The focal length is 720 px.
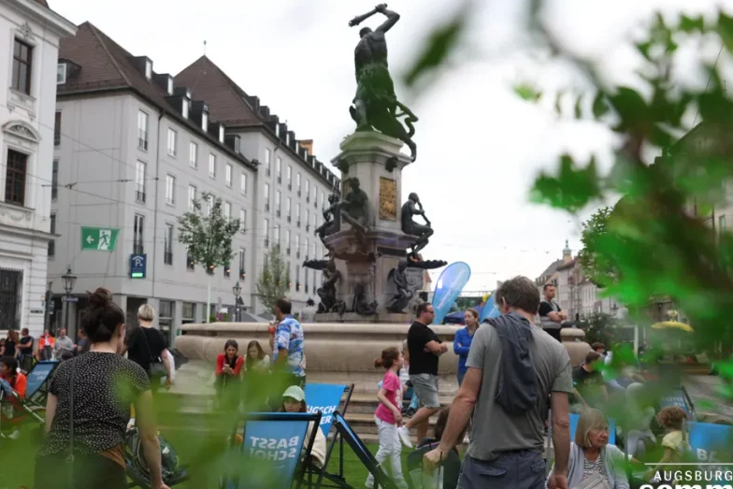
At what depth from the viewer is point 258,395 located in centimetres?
72

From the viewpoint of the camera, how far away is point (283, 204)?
58.3 m

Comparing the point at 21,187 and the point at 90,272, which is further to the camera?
the point at 90,272

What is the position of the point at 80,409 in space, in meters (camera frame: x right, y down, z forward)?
(-0.81, 0.47, 2.00)

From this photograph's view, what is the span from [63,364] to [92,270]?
35143 mm

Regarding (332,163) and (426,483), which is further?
(426,483)

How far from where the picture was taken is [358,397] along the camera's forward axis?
11.1m

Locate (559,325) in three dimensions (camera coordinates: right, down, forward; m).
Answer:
(2.59, 1.10, 9.87)

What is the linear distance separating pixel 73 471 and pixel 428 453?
11.0 ft

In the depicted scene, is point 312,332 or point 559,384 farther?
point 312,332

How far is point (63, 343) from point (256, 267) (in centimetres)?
3411

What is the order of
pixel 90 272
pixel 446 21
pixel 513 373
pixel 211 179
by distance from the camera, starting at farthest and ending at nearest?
1. pixel 211 179
2. pixel 90 272
3. pixel 513 373
4. pixel 446 21

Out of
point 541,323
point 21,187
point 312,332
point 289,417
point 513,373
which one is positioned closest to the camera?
point 289,417

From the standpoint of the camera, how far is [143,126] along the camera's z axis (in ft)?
126

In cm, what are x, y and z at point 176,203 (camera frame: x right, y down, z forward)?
(-1108, -239, 4160)

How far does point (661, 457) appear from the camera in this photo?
133cm

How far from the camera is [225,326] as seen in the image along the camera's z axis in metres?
13.6

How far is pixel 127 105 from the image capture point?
36832 mm

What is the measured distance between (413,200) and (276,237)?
41334mm

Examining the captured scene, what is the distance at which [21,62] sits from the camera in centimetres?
2605

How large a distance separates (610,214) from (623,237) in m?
0.03

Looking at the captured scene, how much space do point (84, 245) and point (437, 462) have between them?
27.3m

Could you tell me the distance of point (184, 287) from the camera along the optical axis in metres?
42.2
